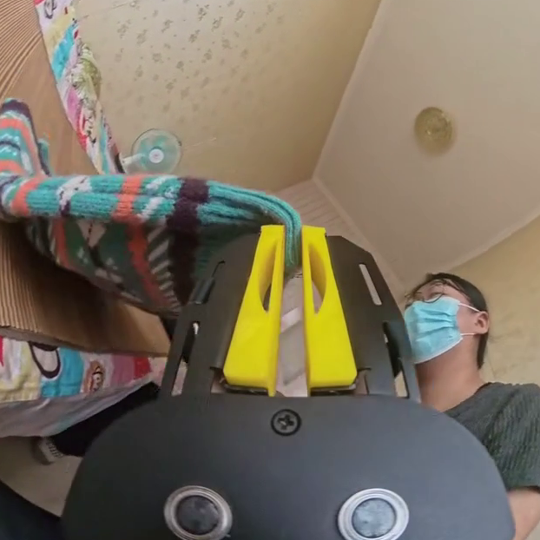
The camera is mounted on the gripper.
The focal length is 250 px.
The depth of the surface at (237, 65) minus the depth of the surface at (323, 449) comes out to 5.0 feet.
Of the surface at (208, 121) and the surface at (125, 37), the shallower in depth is the surface at (125, 37).
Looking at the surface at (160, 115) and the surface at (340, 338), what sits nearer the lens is the surface at (340, 338).
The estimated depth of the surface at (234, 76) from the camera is 5.4 feet.
